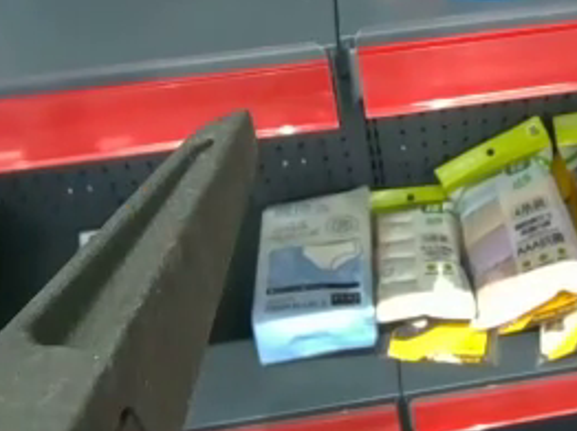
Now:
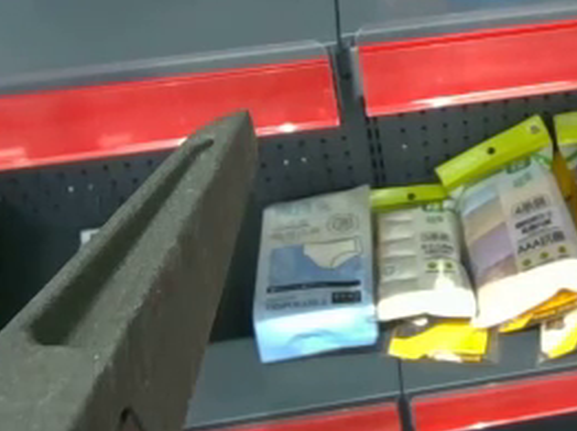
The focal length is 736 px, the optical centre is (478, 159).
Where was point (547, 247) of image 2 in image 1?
[546, 249]
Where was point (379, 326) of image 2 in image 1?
[379, 328]
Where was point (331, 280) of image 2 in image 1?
[330, 282]
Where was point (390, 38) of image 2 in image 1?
[390, 40]
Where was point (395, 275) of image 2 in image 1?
[394, 277]
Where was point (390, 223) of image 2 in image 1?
[390, 224]
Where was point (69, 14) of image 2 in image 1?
[68, 16]
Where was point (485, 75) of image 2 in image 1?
[485, 77]
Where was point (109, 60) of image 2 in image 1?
[107, 62]
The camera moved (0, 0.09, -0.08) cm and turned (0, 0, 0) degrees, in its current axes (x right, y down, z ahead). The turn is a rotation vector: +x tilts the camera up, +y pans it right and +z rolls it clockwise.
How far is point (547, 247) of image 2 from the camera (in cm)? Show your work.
Match in image 1: (546, 249)
Lens distortion: small
Corrected for the turn = (546, 249) rotated by (0, 0, 0) degrees = (546, 249)
Parallax in y = 249 − 247 = 2 px, too small to triangulate
Depth ≈ 73.9 cm
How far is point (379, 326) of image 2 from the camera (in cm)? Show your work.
Match in image 1: (379, 328)
Lens distortion: small
Corrected for the turn = (379, 328) rotated by (0, 0, 0) degrees = (379, 328)
Parallax in y = 328 − 326 = 2 px, too small to triangulate
Depth ≈ 74.8 cm
